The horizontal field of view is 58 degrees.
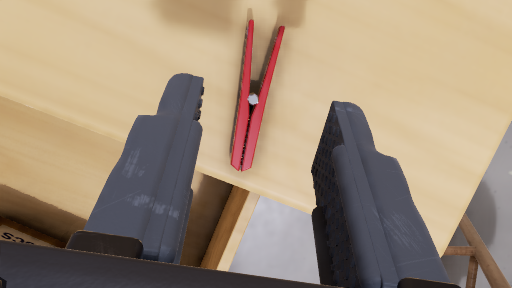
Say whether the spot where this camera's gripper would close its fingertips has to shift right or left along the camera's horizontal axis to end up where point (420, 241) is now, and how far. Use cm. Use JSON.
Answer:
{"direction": "right", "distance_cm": 3.3}

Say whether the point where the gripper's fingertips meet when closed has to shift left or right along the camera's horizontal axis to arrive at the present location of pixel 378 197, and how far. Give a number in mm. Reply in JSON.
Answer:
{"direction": "right", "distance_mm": 27}

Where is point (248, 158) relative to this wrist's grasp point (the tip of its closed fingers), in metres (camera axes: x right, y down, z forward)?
(-0.005, 0.013, 0.069)

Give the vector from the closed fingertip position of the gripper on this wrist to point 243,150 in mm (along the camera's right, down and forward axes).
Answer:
(-8, 10, 77)

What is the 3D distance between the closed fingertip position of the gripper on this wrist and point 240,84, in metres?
0.075

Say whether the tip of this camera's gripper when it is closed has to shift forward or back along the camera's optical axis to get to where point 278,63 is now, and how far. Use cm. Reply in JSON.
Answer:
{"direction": "forward", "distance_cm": 7.0}

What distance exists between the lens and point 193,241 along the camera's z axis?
1.324 ft

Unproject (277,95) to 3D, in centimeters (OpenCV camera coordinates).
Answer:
(1.1, -2.4, 22.6)

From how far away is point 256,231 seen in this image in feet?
3.847

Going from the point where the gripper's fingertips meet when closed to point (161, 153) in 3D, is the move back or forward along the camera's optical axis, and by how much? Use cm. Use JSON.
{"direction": "back", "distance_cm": 4.9}

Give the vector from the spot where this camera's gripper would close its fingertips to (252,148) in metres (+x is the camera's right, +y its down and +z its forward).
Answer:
(-0.003, 0.008, 0.068)

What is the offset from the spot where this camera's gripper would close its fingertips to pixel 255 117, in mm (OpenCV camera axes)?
(-2, -6, 65)

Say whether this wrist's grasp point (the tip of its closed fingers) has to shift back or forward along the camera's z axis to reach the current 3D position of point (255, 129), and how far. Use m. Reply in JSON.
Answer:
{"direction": "forward", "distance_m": 0.067}

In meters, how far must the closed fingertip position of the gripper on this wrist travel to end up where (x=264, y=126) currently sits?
0.076

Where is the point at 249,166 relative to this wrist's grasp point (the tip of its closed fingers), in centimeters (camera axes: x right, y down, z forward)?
(-0.5, 1.7, 7.0)

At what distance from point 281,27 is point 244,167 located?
2.69 inches

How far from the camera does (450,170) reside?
239mm

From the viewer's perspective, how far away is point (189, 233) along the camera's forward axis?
0.402 metres
